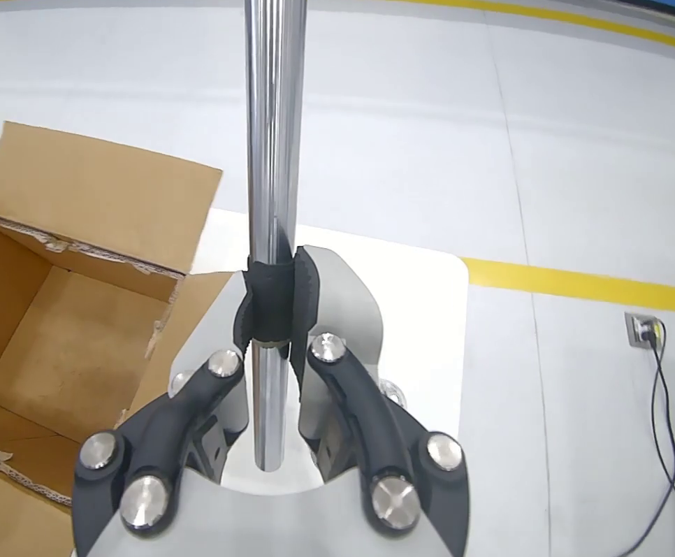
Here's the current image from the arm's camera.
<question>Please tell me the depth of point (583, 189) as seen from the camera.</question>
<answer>around 1342 millimeters</answer>
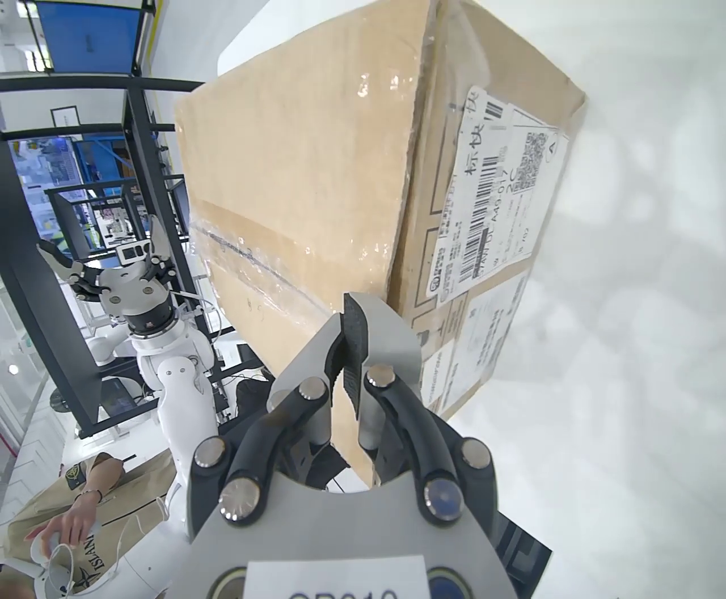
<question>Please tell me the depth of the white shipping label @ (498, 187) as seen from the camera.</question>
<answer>around 130 millimeters</answer>
